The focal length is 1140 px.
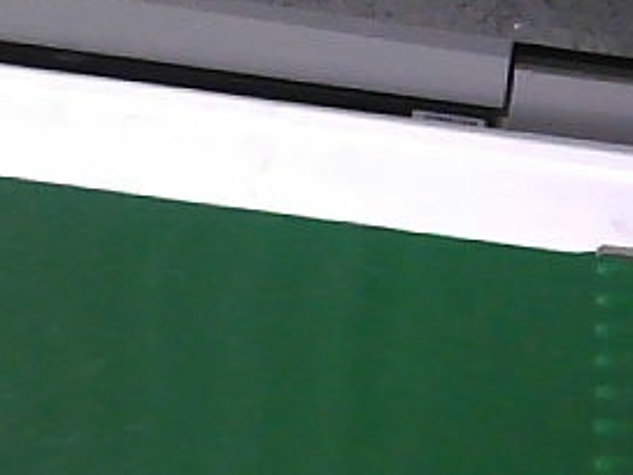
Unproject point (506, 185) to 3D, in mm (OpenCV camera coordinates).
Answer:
(90, -25, 544)

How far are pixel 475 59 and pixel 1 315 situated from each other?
0.29 meters

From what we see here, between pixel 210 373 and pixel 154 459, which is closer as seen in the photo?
pixel 154 459

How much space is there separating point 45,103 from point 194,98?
0.232 ft

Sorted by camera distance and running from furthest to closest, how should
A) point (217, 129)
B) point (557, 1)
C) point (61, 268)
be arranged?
point (217, 129), point (557, 1), point (61, 268)

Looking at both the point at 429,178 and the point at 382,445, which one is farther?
the point at 429,178

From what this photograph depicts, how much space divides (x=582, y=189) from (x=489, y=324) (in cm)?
19.7

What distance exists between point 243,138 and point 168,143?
0.115ft

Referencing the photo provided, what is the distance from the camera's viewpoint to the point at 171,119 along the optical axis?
1.912 ft

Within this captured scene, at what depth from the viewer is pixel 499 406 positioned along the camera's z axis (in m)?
0.34

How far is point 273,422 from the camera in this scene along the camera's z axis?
334 millimetres

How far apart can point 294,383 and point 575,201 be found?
23.6 centimetres

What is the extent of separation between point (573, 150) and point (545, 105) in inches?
1.07

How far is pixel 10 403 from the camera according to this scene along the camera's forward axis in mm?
339

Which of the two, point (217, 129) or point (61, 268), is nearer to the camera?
point (61, 268)

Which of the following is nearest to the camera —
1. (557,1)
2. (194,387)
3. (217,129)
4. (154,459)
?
(154,459)

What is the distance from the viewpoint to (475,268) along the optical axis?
389 mm

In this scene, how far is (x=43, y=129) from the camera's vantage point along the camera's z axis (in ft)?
1.88

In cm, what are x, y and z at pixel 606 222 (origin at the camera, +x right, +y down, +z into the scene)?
(13.4, -0.8, 52.2)

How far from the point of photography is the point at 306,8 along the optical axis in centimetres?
55.3

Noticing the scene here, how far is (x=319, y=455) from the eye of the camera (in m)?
0.32

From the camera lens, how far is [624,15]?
1.709 ft

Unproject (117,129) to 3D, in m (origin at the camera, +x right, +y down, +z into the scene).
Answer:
(-0.094, -0.051, 0.575)
